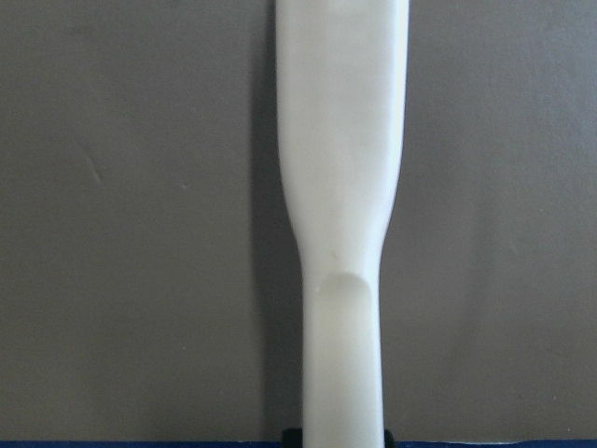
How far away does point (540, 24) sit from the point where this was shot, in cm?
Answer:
23.2 centimeters
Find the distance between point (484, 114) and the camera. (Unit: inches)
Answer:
9.4 inches
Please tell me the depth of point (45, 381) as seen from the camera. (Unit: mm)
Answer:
244 millimeters
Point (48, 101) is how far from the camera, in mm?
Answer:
220 millimeters
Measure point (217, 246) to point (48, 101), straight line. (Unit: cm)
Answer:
11.3 centimeters
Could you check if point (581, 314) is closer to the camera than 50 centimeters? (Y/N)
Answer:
Y
